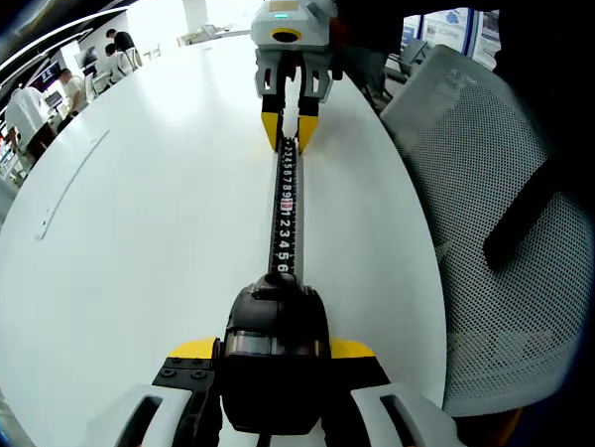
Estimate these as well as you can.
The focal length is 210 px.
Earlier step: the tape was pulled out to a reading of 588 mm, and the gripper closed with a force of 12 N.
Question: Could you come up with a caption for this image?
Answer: Two yellow-tipped grippers stretch a tape measure across a white table.

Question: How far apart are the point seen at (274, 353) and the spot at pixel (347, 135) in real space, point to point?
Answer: 10.6 inches

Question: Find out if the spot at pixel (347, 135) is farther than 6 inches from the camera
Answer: Yes

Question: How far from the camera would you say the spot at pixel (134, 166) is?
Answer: 9.7 inches

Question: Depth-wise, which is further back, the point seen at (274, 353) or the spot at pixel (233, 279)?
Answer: The spot at pixel (233, 279)

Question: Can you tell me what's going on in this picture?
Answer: A gripper in the foreground holds a black tape measure pulled out over a white table, with another yellow-tipped gripper at the far end of the tape and people in the background.

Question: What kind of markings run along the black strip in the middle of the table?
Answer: It has white numbers and graduation lines like a measuring tape, with one marking in red.

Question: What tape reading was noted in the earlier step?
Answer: The tape reading noted was 588 mm.

